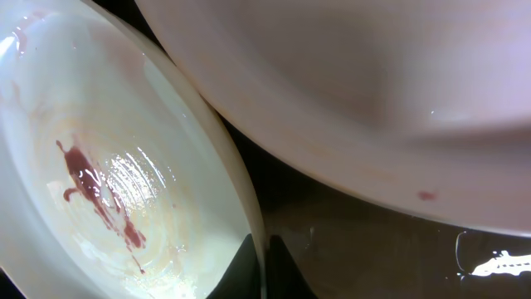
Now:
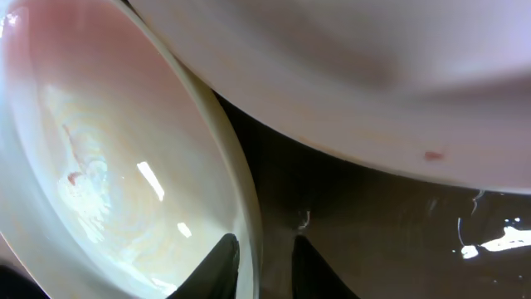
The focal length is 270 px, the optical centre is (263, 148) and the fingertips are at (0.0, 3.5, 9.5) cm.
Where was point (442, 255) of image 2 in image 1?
[439, 277]
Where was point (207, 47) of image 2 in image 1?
[225, 83]
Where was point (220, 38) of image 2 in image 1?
[238, 76]
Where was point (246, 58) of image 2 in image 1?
[260, 94]
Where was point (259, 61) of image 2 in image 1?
[272, 97]
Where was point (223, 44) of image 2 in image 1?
[240, 81]
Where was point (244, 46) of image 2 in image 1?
[259, 84]
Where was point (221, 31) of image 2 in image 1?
[239, 70]
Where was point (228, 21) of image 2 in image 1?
[246, 60]
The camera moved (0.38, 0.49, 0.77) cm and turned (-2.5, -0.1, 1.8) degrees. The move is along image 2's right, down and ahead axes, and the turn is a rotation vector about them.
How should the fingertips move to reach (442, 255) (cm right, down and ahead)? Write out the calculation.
Match in image 1: (439, 277)
Lens distortion: small
With the camera's turn undone = (439, 277) rotated by (2.5, 0.1, -1.8) degrees = (440, 258)
Parallax in y = 258 - 255 = 3 px, too small to triangulate
Depth by eye ≈ 8.4 cm
Right of the camera = (x - centre x) * depth / focal length = (442 - 263) * 8.4 / 270 = 5.6 cm
Down from the camera = (y - centre y) * depth / focal length = (255 - 148) * 8.4 / 270 = 3.3 cm
From the fingertips = (right, down, depth) - fingertips = (5.6, 3.3, 8.4) - (0.0, 3.5, 9.5) = (5.6, -0.2, -1.1) cm
Would the fingertips close on that exact spot? no
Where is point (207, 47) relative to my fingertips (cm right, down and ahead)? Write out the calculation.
Match in image 1: (225, 83)
Lens distortion: small
With the camera's turn undone = (225, 83) rotated by (2.5, 0.1, -1.8) degrees = (223, 72)
Parallax in y = 72 - 47 = 25 px
Pixels from centre = 72 - 148 = -76 px
Depth = (focal length * move down - pixels from centre * move ahead) / parallax = (270 * 0.49 - (-76) * 0.77) / 25 = (132.3 - (-58.52)) / 25 = 190.82 / 25 = 7.6 cm
Right of the camera = (x - centre x) * depth / focal length = (207 - 263) * 7.6 / 270 = -1.6 cm
Down from the camera = (y - centre y) * depth / focal length = (47 - 148) * 7.6 / 270 = -2.8 cm
From the fingertips = (right, down, depth) - fingertips = (-1.6, -2.8, 7.6) - (0.0, 3.5, 9.5) = (-1.6, -6.3, -1.9) cm
Would the fingertips close on that exact spot? no
